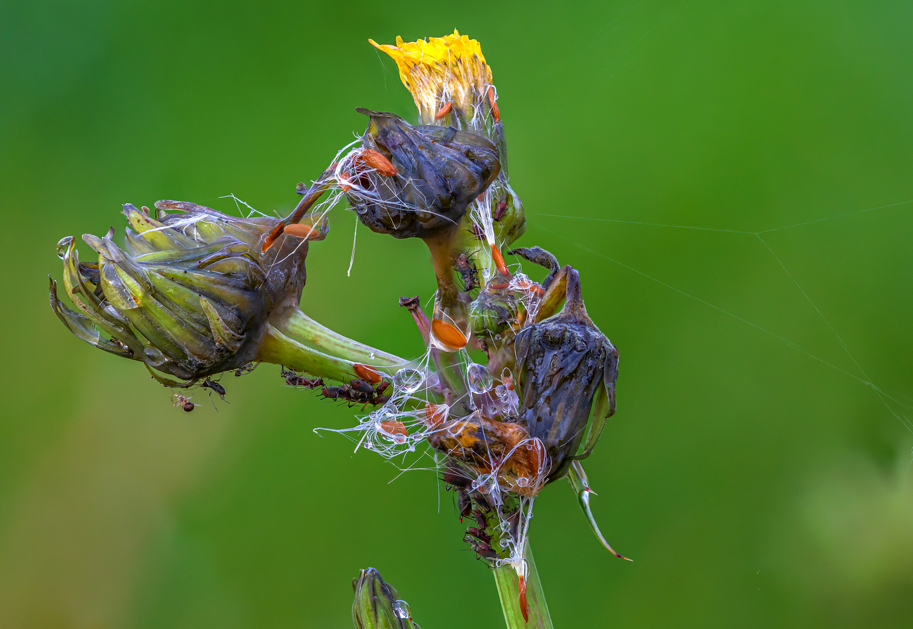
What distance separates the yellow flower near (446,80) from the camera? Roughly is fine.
0.07 m.
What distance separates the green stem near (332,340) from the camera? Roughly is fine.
0.07 m.
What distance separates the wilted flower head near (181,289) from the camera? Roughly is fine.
0.07 m.
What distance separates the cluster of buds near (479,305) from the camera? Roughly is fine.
0.07 m.
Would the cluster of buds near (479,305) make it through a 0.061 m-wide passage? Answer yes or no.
Yes.
